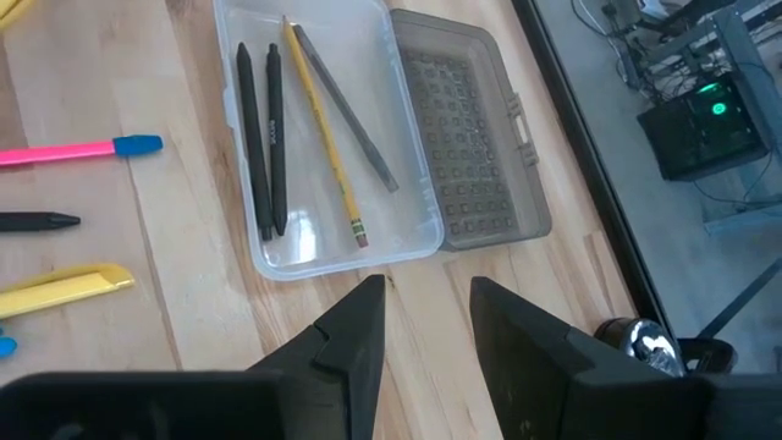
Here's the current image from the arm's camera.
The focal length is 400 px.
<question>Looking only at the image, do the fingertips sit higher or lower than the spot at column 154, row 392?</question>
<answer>In the image, the fingertips appear higher than the spot at column 154, row 392.</answer>
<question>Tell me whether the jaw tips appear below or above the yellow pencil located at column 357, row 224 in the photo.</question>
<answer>In the photo, the jaw tips are below the yellow pencil located at column 357, row 224.</answer>
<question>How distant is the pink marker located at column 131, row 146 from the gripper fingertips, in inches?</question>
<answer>Looks like 8.3 in.</answer>
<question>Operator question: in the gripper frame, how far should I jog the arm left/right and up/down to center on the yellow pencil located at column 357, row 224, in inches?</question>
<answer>It's 1.4 in left and 1.8 in down in the gripper's frame.</answer>
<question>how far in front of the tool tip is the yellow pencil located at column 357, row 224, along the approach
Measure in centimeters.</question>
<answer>That'd be 17.0 cm.</answer>
